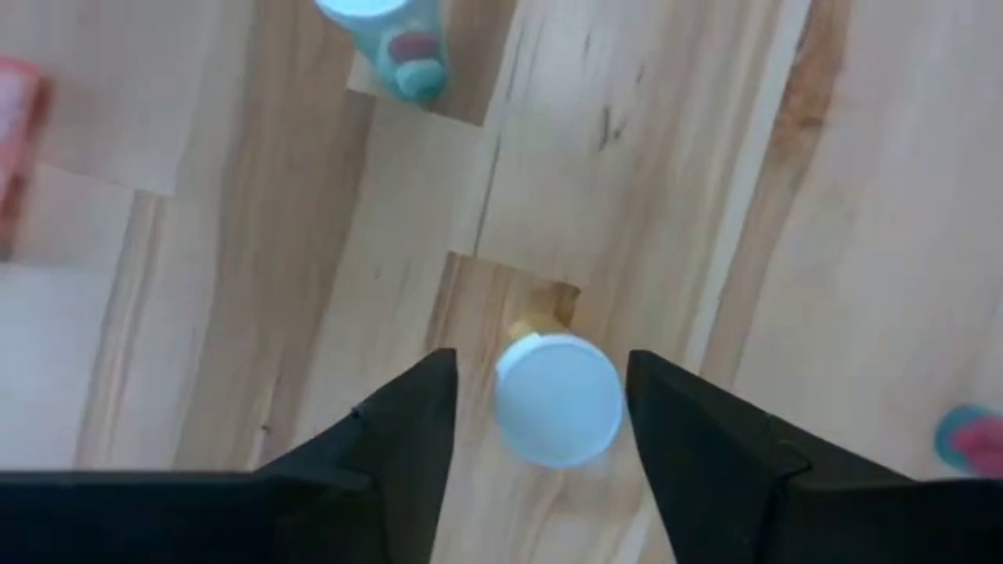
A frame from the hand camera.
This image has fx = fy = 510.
How far does the small yellow bottle at (x=557, y=398) lie from the point of view of this shot?
a) 0.10 m
b) 0.21 m
c) 0.02 m
d) 0.05 m
a)
